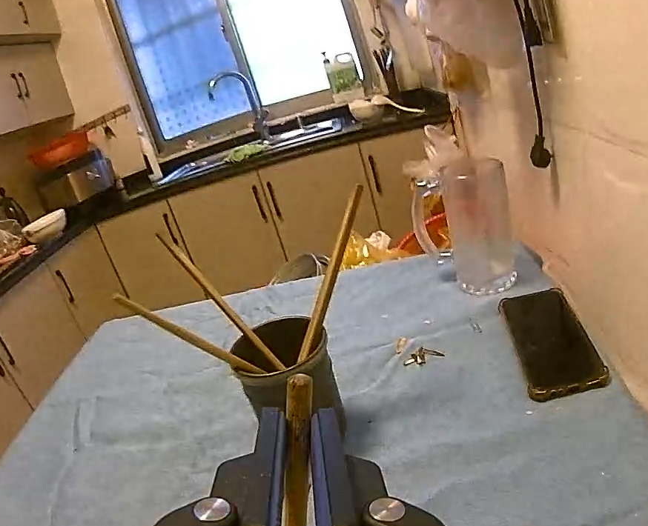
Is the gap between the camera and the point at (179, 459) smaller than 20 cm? no
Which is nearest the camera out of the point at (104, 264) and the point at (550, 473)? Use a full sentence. Comparing how far the point at (104, 264) and the point at (550, 473) are from the camera, the nearer is the point at (550, 473).
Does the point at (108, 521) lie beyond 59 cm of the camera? no
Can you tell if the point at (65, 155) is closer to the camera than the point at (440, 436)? no
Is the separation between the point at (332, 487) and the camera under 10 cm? yes
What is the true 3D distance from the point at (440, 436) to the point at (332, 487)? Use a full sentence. distance from the point at (440, 436) to the point at (332, 487) is roughly 30.4 cm
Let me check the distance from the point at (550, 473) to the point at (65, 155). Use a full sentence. From the point at (550, 473) to the point at (65, 155) it is 219.4 cm.
